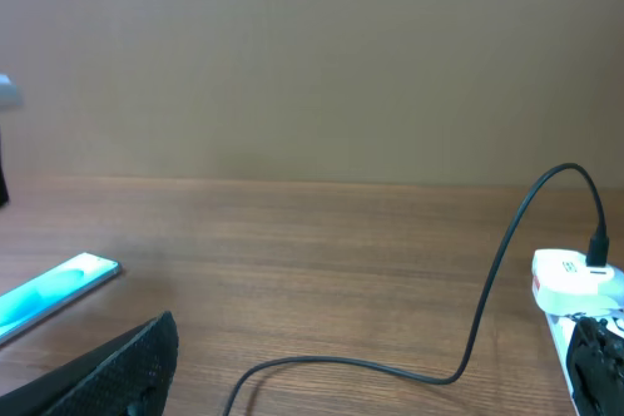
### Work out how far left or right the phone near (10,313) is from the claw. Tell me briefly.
Estimate: 339mm left.

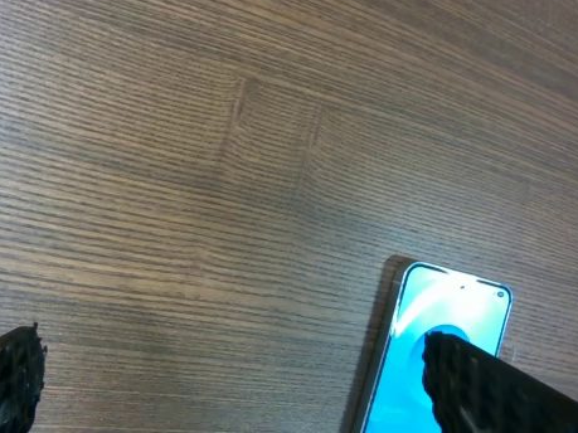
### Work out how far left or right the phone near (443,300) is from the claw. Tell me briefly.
Estimate: 100mm right.

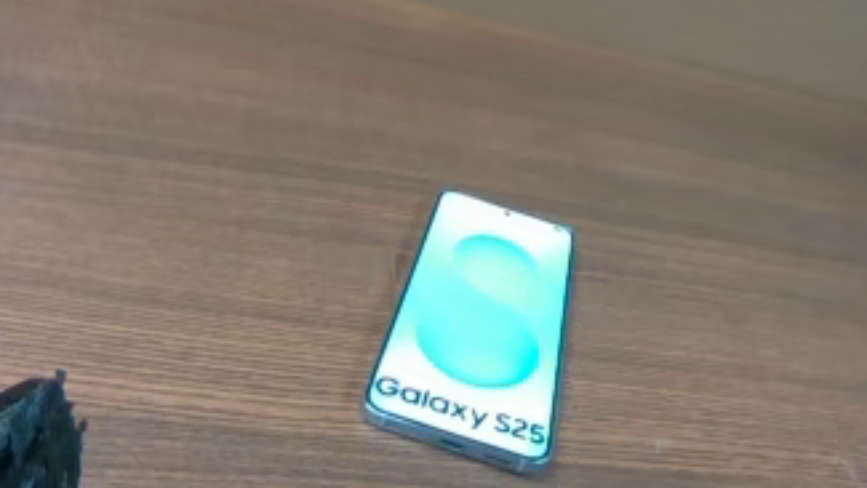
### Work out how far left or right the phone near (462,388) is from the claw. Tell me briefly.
Estimate: 13mm left.

